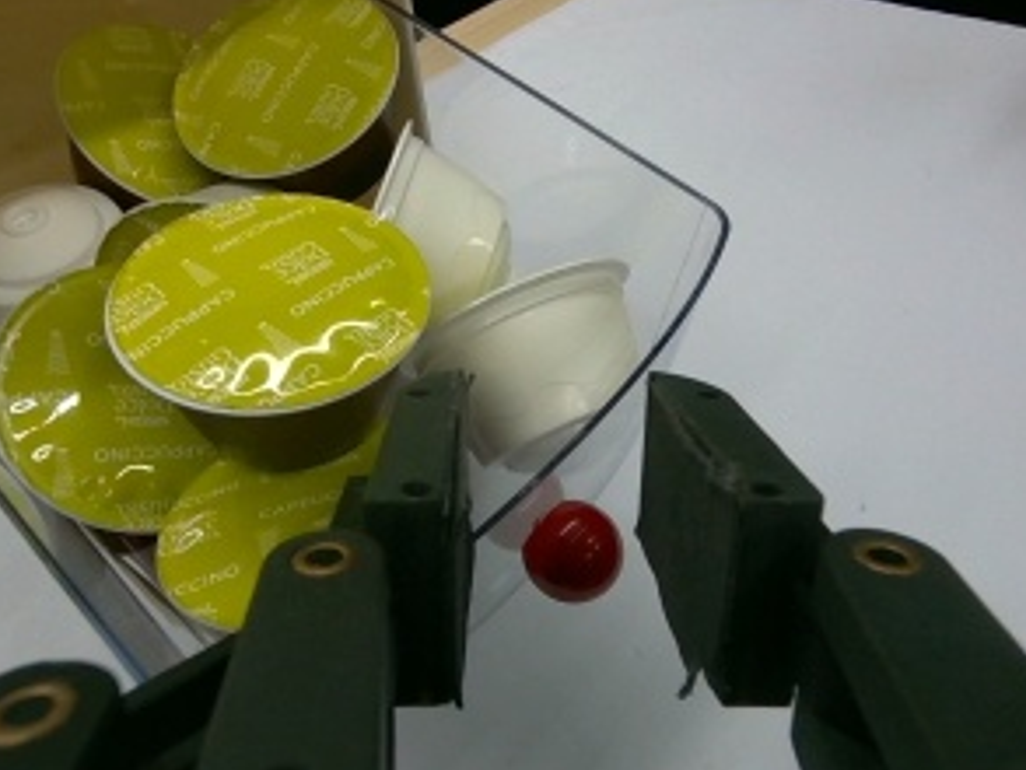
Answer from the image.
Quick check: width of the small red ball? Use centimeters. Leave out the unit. 1.3
